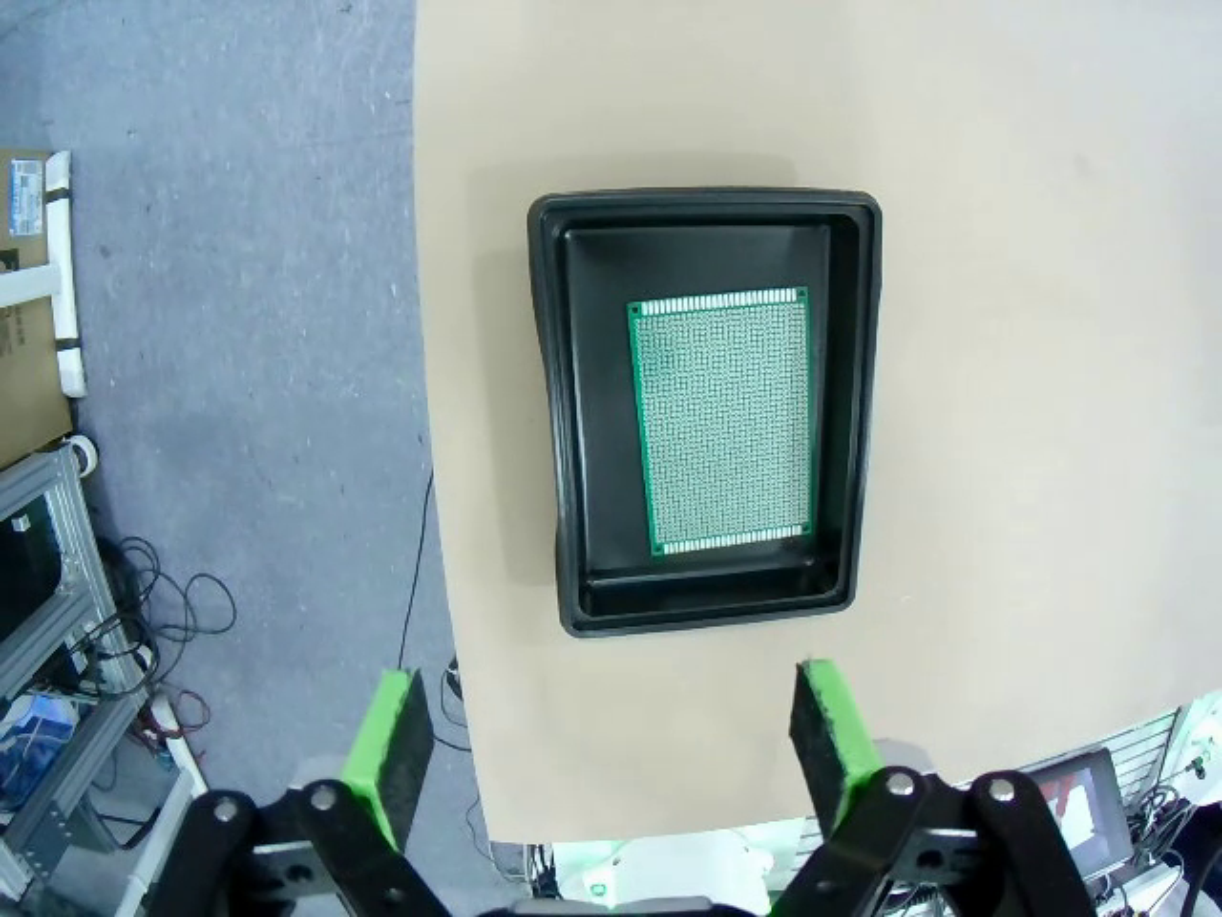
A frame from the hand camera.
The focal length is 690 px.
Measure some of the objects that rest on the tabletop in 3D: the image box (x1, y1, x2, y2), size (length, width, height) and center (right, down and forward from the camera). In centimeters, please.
1. black plastic tray: [529, 187, 880, 636], [18.9, 13.9, 3.4], [4.1, -1.7, 28.8] cm

